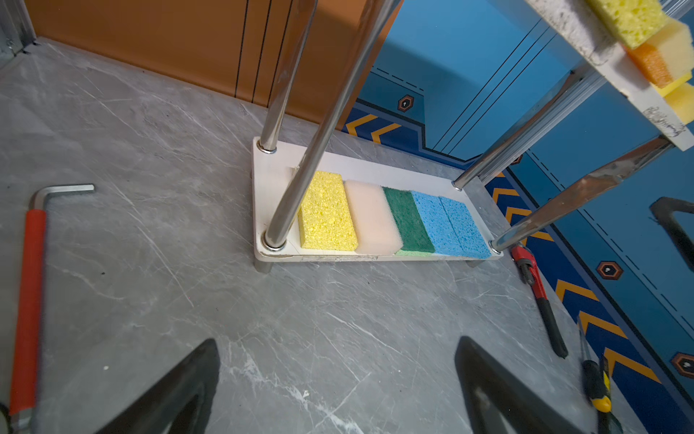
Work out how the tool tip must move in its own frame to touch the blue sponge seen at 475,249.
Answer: 24.9 cm right; 16.6 cm down; 30.4 cm forward.
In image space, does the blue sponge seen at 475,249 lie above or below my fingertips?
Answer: Above.
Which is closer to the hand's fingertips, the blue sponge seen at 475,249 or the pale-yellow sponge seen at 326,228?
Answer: The pale-yellow sponge.
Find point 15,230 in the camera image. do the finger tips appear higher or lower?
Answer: Lower.
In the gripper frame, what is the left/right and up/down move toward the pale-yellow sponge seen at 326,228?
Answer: 1.6 cm left; 6.9 cm down.
